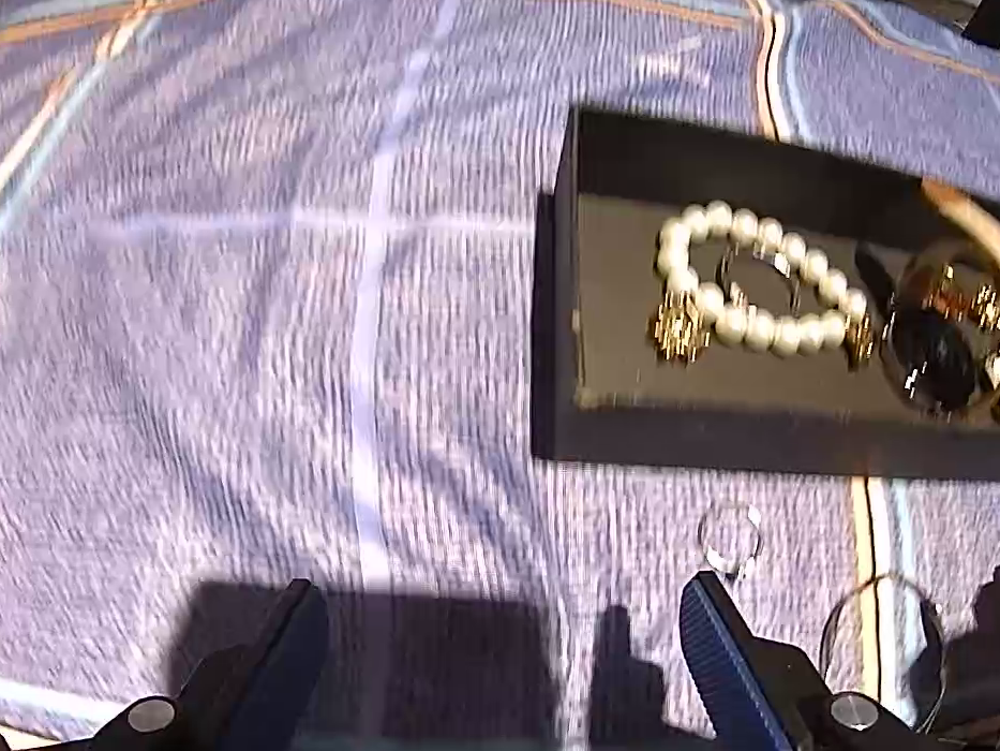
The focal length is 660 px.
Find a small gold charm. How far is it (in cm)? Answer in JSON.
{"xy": [676, 330], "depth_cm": 18.7}
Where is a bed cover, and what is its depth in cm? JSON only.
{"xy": [199, 340], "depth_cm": 17.4}
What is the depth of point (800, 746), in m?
0.070
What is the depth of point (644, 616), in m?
0.158
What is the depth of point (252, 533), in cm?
15.5
